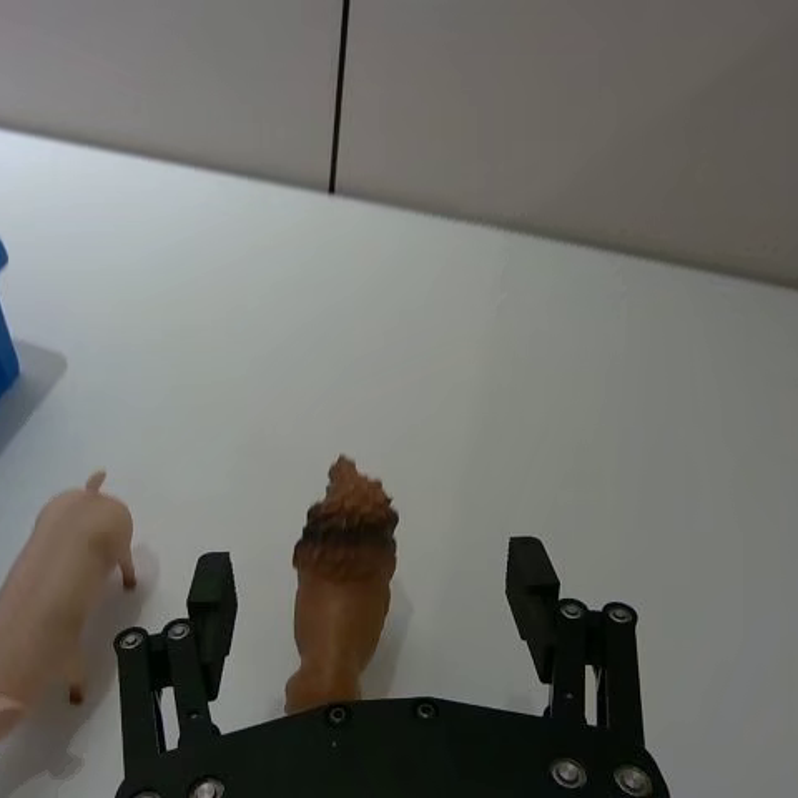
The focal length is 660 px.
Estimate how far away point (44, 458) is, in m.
0.290
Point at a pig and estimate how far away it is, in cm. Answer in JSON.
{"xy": [27, 644], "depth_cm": 18.7}
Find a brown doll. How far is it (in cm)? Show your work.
Location: (344, 552)
Opposite edges: (298, 583), (389, 589)
Apparent span = √((389 - 298)² + (589 - 583)²) = 91 px
Physical span ≈ 2.9 cm
Depth = focal length · physical span / apparent span = 660 · 2.9 / 91 = 21.0 cm
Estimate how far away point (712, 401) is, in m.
0.355
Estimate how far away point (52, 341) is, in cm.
34.5
